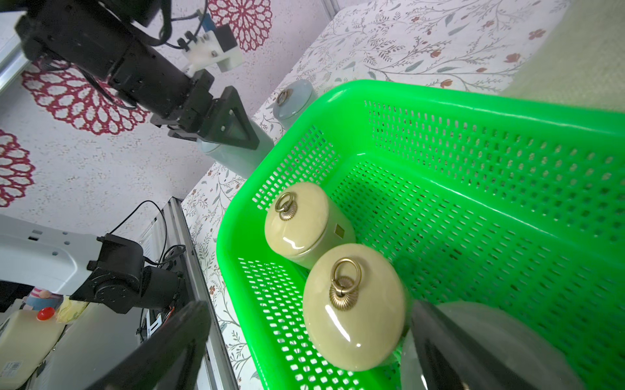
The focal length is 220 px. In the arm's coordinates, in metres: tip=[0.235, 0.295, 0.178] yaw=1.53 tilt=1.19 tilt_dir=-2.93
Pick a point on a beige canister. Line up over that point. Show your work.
Beige canister: pixel (352, 314)
Going straight down, the gripper lands at: (367, 334)
Offset right in the picture ~ -0.008 m
Offset up in the picture ~ 0.012 m
Picture right, in the arm's axes = (cos(yaw), sin(yaw)) = (cos(1.53), sin(1.53)) = (0.041, 0.999)
Picture up, in the arm's axes = (-sin(yaw), cos(yaw)) = (-0.999, 0.041)
Move = offset right * picture right + offset up * picture up = -0.008 * (0.041, 0.999) + 0.012 * (-0.999, 0.041) = (-0.012, -0.008) m
Goal = tip + move = (0.235, 0.295) + (-0.012, -0.008) = (0.223, 0.287) m
Length of the move = sqrt((-0.012)**2 + (-0.008)**2) = 0.014 m
Lined up before the move (within 0.02 m)? 0.014 < 0.02, so yes
